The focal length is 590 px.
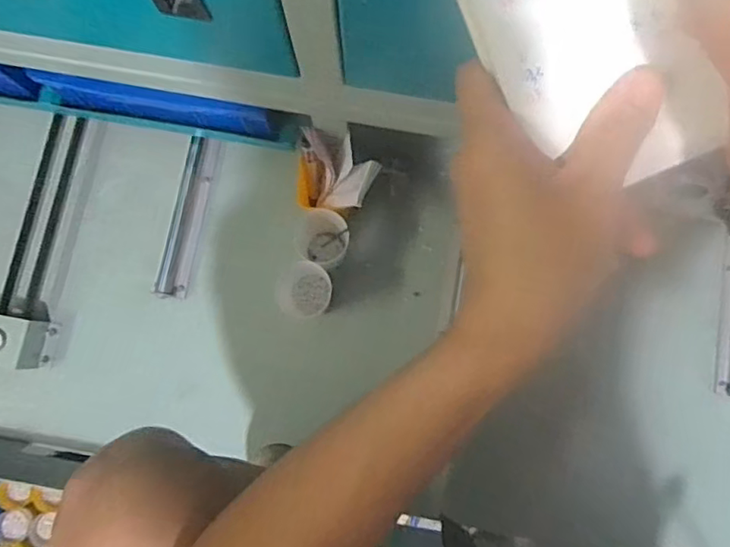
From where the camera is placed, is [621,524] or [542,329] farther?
[621,524]

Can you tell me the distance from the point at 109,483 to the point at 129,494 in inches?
0.49

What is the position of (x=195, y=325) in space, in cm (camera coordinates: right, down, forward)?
(-21.9, 6.5, 76.9)

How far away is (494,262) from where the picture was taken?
0.751 ft

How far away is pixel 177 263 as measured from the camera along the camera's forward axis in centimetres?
75.5

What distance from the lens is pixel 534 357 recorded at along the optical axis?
0.754 feet

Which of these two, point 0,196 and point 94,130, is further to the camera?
point 0,196

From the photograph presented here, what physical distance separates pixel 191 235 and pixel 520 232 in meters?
0.610

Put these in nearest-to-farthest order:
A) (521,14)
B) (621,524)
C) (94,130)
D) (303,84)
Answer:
(521,14)
(303,84)
(621,524)
(94,130)

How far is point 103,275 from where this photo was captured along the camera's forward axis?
746 millimetres

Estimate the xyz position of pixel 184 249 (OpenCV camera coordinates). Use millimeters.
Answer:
(-231, -32, 759)

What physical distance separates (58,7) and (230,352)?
46.1 cm

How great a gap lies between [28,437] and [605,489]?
691 mm

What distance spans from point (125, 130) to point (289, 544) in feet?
2.250

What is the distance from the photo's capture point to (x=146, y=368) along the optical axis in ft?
2.435

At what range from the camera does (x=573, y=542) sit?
28.26 inches

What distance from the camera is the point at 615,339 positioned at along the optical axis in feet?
2.379

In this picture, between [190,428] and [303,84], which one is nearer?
[303,84]

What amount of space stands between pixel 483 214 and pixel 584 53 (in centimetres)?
7.6

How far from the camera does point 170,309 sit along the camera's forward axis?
750 millimetres

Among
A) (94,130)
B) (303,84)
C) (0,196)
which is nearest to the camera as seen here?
(303,84)

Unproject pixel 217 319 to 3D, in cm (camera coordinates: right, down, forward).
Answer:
(-19.1, 5.8, 77.0)

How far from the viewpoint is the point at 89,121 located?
784 mm
